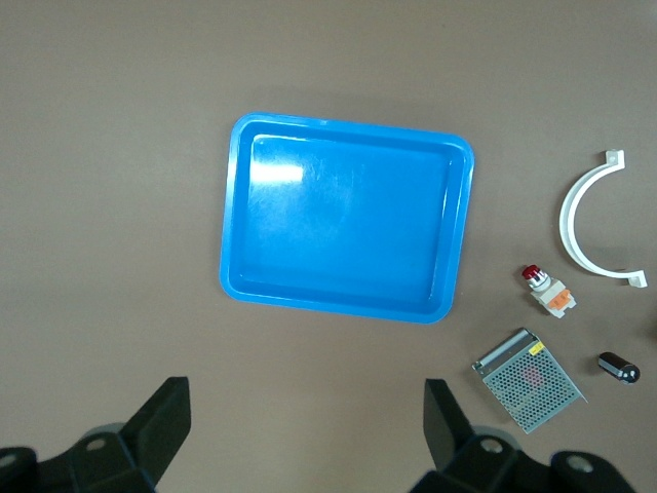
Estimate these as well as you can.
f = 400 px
What is the Euclidean distance between the blue tray near [344, 226] and the capacitor near [619, 367]?
The distance of the blue tray near [344, 226] from the capacitor near [619, 367] is about 437 millimeters.
How far does the capacitor near [619, 367] lie from the point of view of this shot?
The image puts the capacitor near [619, 367] at a depth of 556 millimeters.
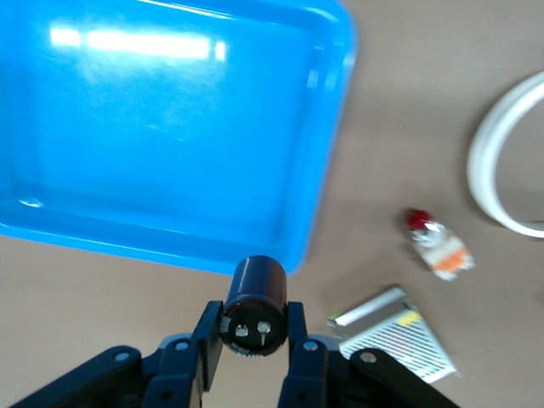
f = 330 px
What is the Euclidean distance between the capacitor near [253, 304] and the point at [115, 164]?
The distance of the capacitor near [253, 304] from the point at [115, 164] is about 263 millimeters.
How far does the capacitor near [253, 304] lie from the point of view of this shot?
The image puts the capacitor near [253, 304] at a depth of 136 millimeters.
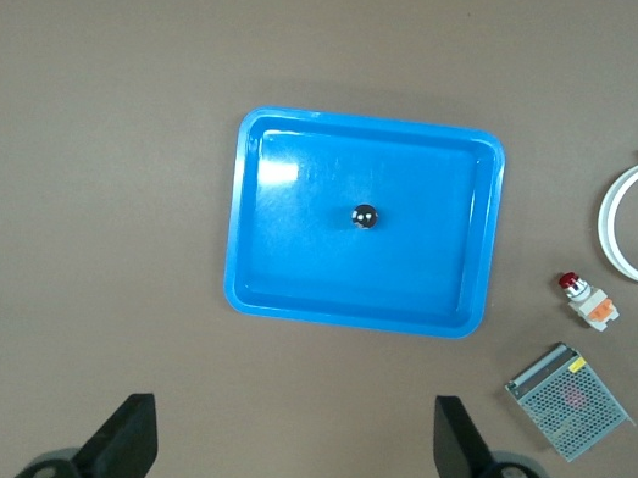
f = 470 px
What is the Euclidean distance between the point at [417, 288] and the capacitor near [362, 216]?
The distance of the point at [417, 288] from the capacitor near [362, 216] is about 133 millimeters.
How far does the capacitor near [362, 216] lie from the point of view of this shot?
The image puts the capacitor near [362, 216] at a depth of 572 millimeters.
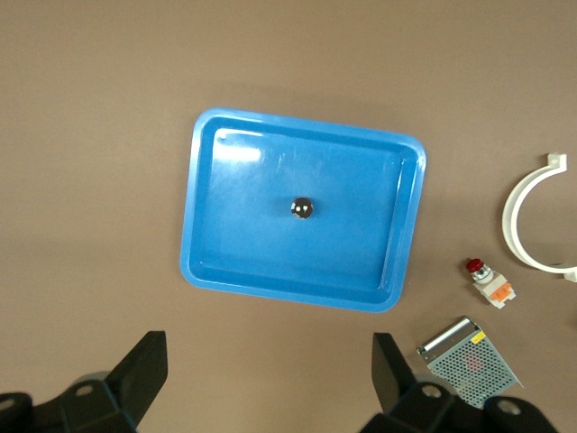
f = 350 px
What is the Euclidean distance between the blue tray near [203, 262] and the capacitor near [303, 208]?
The distance of the blue tray near [203, 262] from the capacitor near [303, 208] is about 185 millimeters.
How far does the point at [19, 204] lie from the point of view of this shot?
The image puts the point at [19, 204] at a depth of 536 millimeters.
